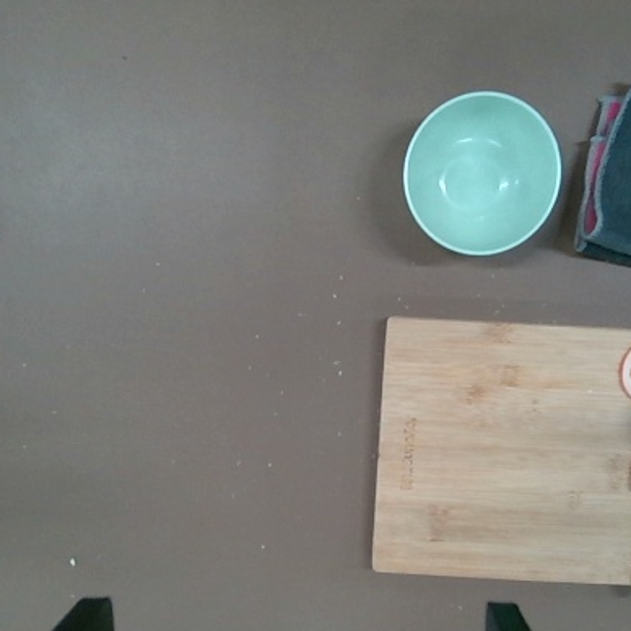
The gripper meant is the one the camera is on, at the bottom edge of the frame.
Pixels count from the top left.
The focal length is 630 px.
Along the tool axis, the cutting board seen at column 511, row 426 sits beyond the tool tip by 39.1 centimeters.
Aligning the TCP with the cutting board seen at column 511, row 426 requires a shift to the right.
